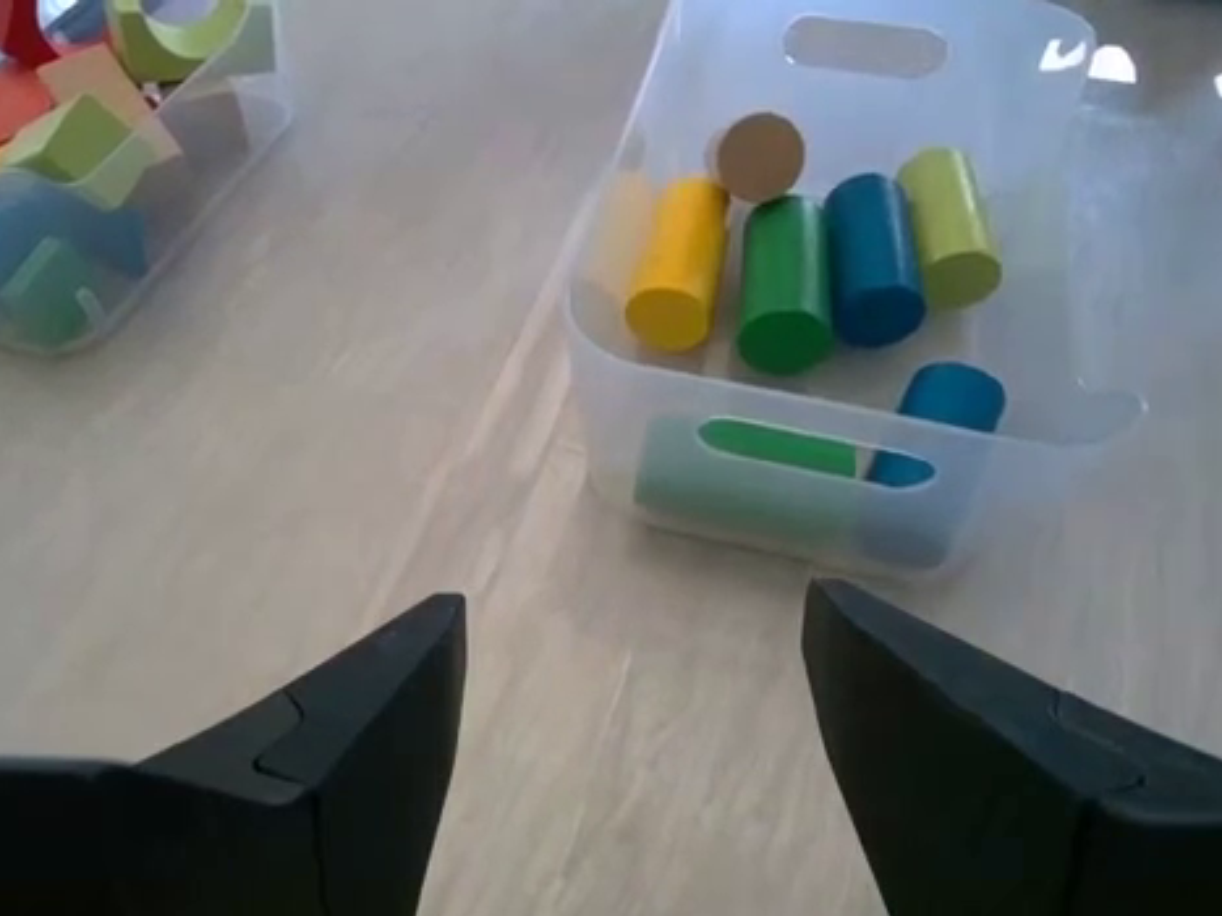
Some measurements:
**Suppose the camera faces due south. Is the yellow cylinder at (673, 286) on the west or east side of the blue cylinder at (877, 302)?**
east

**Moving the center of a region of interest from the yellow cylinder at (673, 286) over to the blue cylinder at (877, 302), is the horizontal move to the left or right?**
right

